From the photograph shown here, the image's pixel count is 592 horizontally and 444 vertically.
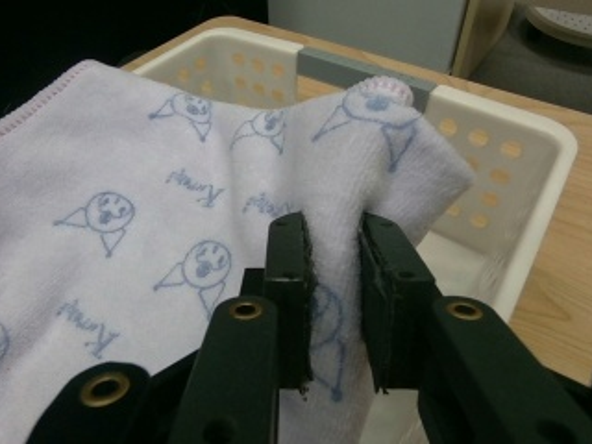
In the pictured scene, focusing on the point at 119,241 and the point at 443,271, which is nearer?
the point at 119,241

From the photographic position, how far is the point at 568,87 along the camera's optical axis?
129.3cm

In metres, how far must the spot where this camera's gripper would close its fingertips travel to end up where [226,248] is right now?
0.030

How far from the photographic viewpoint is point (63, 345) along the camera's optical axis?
0.360 feet

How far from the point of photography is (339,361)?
0.088 metres

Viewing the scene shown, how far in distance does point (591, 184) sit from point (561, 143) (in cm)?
12.8

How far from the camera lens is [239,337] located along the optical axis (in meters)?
0.063

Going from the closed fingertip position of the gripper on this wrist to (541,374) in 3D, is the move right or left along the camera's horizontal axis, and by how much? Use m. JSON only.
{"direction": "right", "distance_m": 0.025}

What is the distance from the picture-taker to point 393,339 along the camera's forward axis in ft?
0.248

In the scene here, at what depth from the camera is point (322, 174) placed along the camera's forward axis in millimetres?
107

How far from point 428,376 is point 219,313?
1.56 inches

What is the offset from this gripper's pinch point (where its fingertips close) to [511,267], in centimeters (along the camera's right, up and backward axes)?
(5.8, -0.8, -1.1)

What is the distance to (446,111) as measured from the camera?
0.187 meters

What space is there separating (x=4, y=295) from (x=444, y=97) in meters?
0.187

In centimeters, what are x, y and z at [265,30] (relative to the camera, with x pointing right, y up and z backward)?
(-3.2, 20.1, -42.0)

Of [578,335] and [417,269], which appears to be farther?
[578,335]

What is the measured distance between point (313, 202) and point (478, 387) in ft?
0.197

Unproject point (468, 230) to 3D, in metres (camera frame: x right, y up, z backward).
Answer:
(0.093, -0.004, -0.216)

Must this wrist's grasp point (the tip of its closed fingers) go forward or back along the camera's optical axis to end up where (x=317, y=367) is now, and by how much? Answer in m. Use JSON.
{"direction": "back", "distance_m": 0.024}

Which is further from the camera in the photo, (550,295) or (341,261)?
(550,295)

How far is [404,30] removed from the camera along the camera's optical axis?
1.230 m

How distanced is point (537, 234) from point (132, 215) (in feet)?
0.451

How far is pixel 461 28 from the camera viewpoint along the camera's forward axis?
115.9 centimetres

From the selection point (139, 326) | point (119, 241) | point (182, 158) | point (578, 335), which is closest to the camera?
point (139, 326)

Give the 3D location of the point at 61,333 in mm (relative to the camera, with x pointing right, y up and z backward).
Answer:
(-66, -32, -113)

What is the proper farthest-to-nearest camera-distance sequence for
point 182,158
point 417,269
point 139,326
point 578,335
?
point 578,335
point 182,158
point 139,326
point 417,269

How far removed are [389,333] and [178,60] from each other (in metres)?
0.210
